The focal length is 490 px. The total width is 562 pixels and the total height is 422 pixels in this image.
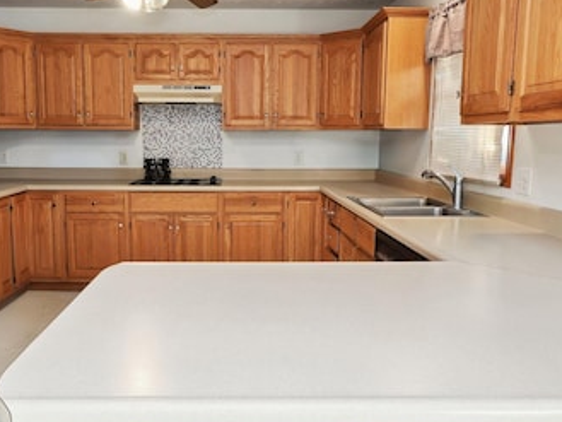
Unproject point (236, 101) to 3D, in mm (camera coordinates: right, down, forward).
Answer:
(-383, -913, 4059)

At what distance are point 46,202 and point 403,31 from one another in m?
2.91

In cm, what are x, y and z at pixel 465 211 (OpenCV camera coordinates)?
(97, 0, 272)

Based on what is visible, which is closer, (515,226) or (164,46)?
(515,226)

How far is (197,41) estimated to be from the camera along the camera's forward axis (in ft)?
12.9

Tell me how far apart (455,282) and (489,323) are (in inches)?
11.3

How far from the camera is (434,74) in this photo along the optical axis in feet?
10.4

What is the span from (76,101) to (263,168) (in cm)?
170

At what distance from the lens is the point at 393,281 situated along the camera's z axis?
130 cm

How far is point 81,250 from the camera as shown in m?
3.84

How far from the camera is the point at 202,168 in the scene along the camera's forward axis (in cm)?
438

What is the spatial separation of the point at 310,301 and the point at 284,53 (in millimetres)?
3272

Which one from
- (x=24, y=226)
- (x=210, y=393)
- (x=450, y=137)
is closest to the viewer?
(x=210, y=393)

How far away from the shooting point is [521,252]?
5.57 feet

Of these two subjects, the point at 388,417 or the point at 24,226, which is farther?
the point at 24,226

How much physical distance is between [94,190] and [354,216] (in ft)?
6.86

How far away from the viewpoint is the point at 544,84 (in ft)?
5.14

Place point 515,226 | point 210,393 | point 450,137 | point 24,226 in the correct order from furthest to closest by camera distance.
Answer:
point 24,226, point 450,137, point 515,226, point 210,393

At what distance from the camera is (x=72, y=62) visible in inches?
152

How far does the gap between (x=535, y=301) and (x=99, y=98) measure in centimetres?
363

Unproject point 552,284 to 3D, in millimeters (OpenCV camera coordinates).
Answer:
(679, 184, 1314)

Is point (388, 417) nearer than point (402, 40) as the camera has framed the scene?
Yes

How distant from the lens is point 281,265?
4.69 ft
